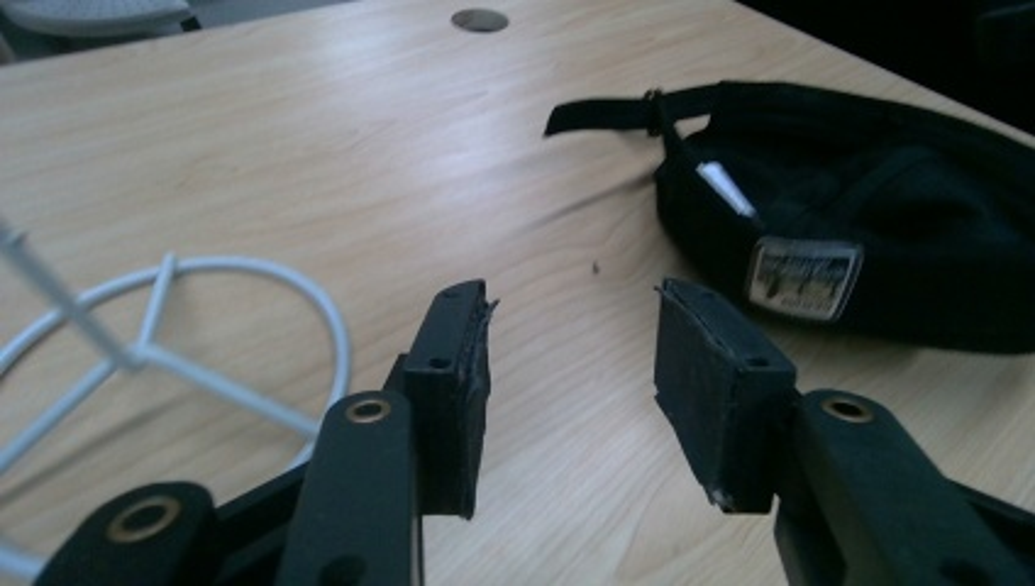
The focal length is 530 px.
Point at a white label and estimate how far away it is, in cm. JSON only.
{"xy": [804, 272], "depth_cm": 18.3}
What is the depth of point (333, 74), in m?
0.370
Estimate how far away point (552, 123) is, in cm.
25.9
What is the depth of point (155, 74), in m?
0.355
